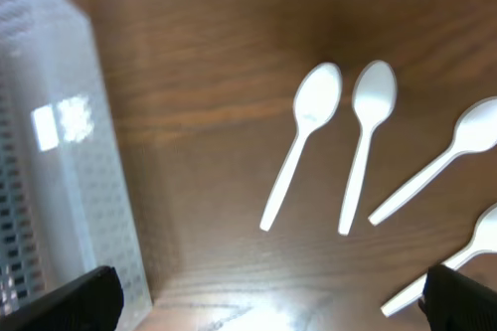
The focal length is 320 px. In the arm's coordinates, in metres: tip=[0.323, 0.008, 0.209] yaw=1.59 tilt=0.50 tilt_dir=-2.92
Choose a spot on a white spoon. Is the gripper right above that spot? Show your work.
White spoon: pixel (316, 100)
Going straight down, the gripper lands at: (292, 222)
Error right in the picture ~ 0.023 m
Error up in the picture ~ 0.116 m
Picture right, in the arm's axes = (cos(yaw), sin(yaw)) = (cos(1.59), sin(1.59)) = (-0.019, 1.000)
Picture up, in the arm's axes = (-sin(yaw), cos(yaw)) = (-1.000, -0.019)
Move = error right * picture right + error up * picture up = 0.023 * (-0.019, 1.000) + 0.116 * (-1.000, -0.019) = (-0.116, 0.021) m
New position = tip + move = (0.323, 0.008) + (-0.116, 0.021) = (0.207, 0.029) m
Length of the move = sqrt((-0.116)**2 + 0.021**2) = 0.118 m
Lined up (within 0.02 m)? 0.118 >= 0.02, so no
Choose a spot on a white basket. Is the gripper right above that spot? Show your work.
White basket: pixel (32, 121)
Going straight down, the gripper lands at: (292, 222)
Error right in the picture ~ -0.275 m
Error up in the picture ~ 0.103 m
Picture right, in the arm's axes = (cos(yaw), sin(yaw)) = (cos(1.59), sin(1.59)) = (-0.019, 1.000)
Picture up, in the arm's axes = (-sin(yaw), cos(yaw)) = (-1.000, -0.019)
Move = error right * picture right + error up * picture up = -0.275 * (-0.019, 1.000) + 0.103 * (-1.000, -0.019) = (-0.098, -0.277) m
New position = tip + move = (0.323, 0.008) + (-0.098, -0.277) = (0.225, -0.269) m
Length of the move = sqrt((-0.098)**2 + (-0.277)**2) = 0.294 m
Lined up (within 0.02 m)? 0.294 >= 0.02, so no
